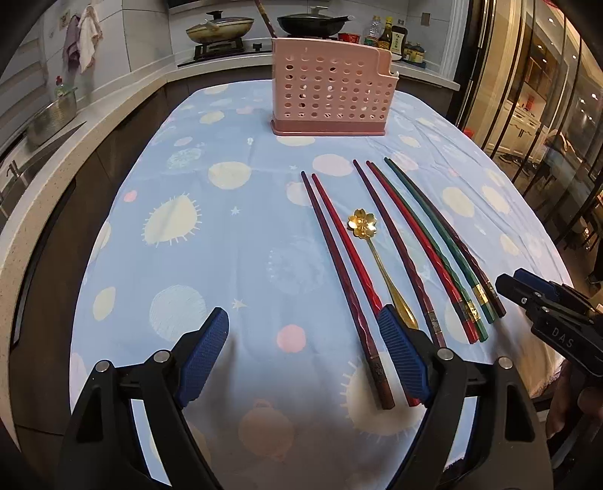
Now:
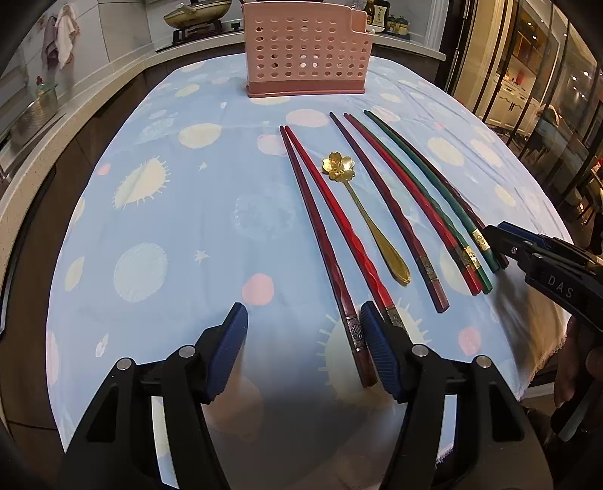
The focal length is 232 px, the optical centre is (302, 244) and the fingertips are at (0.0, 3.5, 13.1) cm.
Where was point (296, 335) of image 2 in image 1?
[323, 377]
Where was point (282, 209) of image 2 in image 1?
[312, 265]
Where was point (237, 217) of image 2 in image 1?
[271, 269]
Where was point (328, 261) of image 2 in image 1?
[354, 311]
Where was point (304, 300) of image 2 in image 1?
[332, 347]
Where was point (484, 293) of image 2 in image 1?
[480, 342]
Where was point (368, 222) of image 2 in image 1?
[386, 280]
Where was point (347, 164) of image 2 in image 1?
[370, 222]
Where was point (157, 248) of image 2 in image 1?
[194, 292]
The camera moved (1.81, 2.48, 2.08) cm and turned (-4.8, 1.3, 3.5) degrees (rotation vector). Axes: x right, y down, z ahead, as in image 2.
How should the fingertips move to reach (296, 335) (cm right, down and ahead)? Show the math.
In image 1: (323, 377)
Lens distortion: too large to triangulate
Estimated depth ≈ 11.6 cm
Right of the camera ≈ -0.3 cm
Down from the camera ≈ 4.8 cm
From the fingertips = (right, down, depth) − fingertips = (-0.3, 4.8, 11.6) − (0.0, 3.5, 13.1) = (-0.3, 1.3, -1.5) cm
Is that point where the fingertips would close? yes
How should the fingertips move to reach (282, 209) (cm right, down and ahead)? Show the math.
In image 1: (312, 265)
Lens distortion: small
Corrected for the turn = (312, 265) rotated by (4.8, -1.3, -3.5) degrees = (307, 245)
Parallax in y = 245 − 209 = 36 px
Pixels from centre = 245 − 244 = 1 px
Depth = (focal length × move down − pixels from centre × move ahead) / parallax = (232 × 2.48 − 1 × 2.08) / 36 = (575.36 − 2.08) / 36 = 573.28 / 36 = 15.9 cm
Right of the camera = (x − centre x) × depth / focal length = (282 − 302) × 15.9 / 232 = -1.4 cm
Down from the camera = (y − centre y) × depth / focal length = (209 − 244) × 15.9 / 232 = -2.4 cm
From the fingertips = (right, down, depth) − fingertips = (-1.4, -2.4, 15.9) − (0.0, 3.5, 13.1) = (-1.4, -5.9, 2.8) cm
Is that point where the fingertips would close? no
